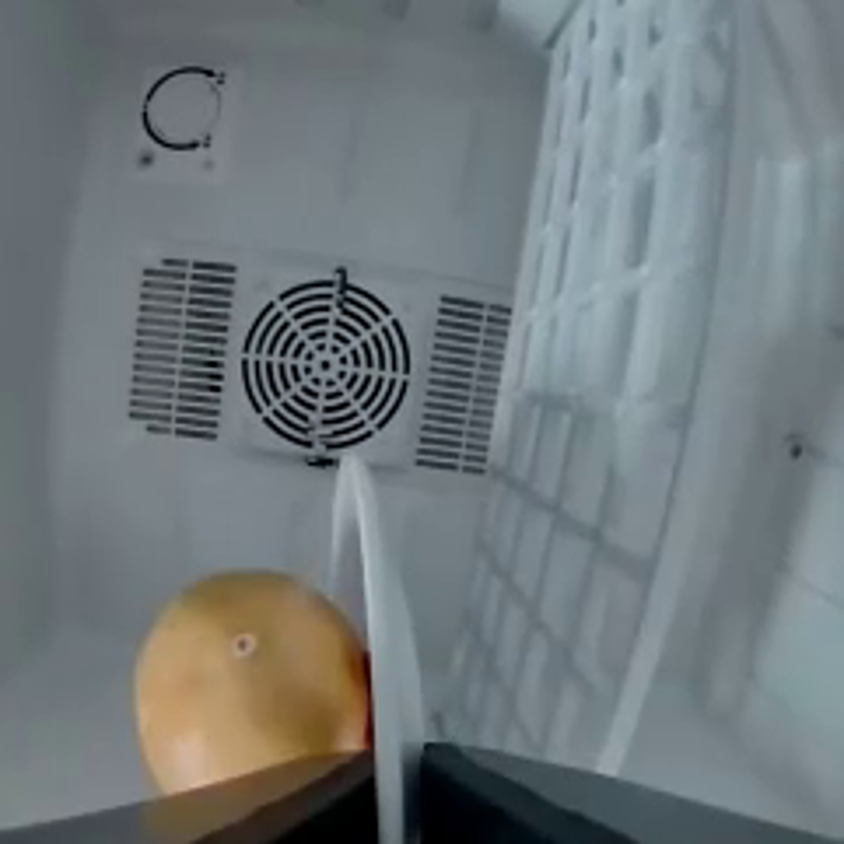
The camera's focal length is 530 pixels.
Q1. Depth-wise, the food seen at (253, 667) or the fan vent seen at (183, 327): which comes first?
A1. the food

